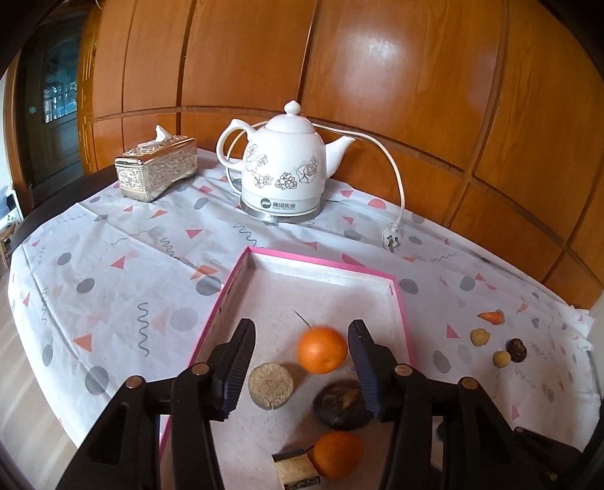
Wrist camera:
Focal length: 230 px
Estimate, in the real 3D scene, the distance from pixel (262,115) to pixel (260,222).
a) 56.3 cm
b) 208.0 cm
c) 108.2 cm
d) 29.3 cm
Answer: d) 29.3 cm
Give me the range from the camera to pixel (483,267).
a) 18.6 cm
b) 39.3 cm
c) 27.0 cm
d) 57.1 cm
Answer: b) 39.3 cm
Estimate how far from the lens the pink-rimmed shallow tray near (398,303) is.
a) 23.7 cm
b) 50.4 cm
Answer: a) 23.7 cm
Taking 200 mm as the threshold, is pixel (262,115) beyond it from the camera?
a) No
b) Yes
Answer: b) Yes
